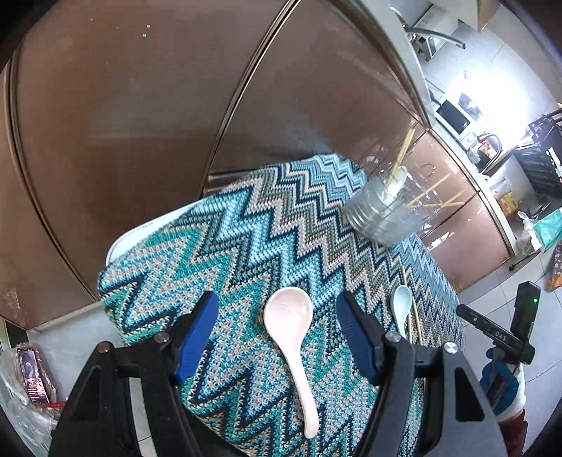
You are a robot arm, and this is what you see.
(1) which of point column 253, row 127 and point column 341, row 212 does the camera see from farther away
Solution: Point column 341, row 212
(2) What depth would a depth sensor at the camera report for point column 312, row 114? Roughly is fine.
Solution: Roughly 13 inches
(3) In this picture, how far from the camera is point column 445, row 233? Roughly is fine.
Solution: Roughly 38 inches
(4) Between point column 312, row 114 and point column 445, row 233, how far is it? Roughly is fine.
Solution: Roughly 45 inches
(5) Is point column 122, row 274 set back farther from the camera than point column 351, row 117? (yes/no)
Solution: No
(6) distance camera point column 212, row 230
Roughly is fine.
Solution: Roughly 8 inches
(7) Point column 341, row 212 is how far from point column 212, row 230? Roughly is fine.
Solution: Roughly 9 inches
